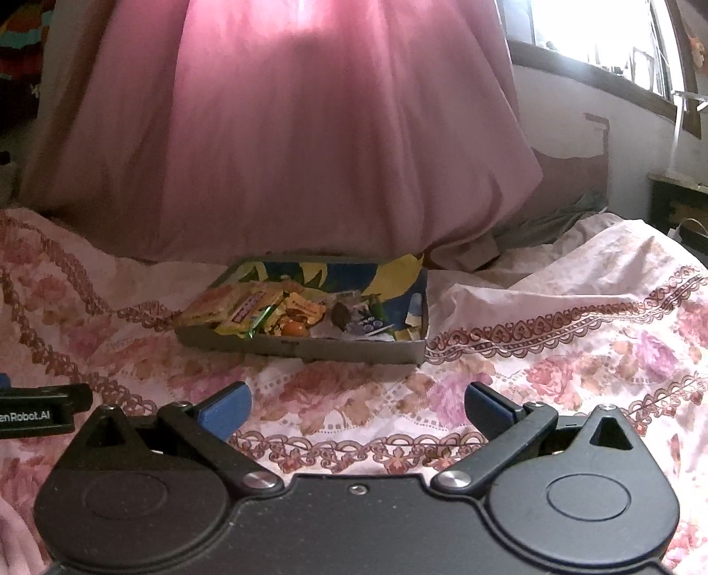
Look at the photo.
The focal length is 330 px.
The camera depth at pixel column 413, row 224 is 65 centimetres.
The real-world distance between pixel column 430, row 41 and pixel column 402, row 252 is approximately 47 centimetres.
Of pixel column 359, row 417 and pixel column 402, row 252, the shallower in depth is pixel column 359, row 417.
Pixel column 430, row 41 appears at a camera distance of 51 centimetres.
Between pixel column 413, row 224 and pixel column 220, row 293, the distance is 40 centimetres.
The real-world distance between pixel column 421, row 215 and pixel column 576, row 397 is approximately 46 centimetres.
